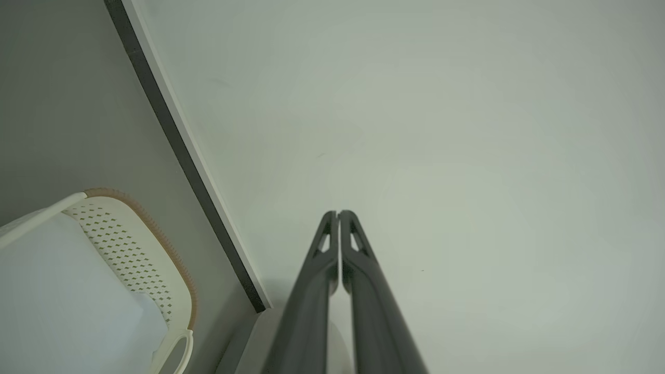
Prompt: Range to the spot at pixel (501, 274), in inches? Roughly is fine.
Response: 29

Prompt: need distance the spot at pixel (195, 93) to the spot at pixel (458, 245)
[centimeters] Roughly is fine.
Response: 77

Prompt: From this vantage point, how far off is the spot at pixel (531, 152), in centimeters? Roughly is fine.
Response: 56

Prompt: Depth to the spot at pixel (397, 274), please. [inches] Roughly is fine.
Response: 30

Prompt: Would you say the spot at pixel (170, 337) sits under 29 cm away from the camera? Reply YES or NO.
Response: NO

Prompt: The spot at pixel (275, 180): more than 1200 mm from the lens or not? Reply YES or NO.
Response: NO

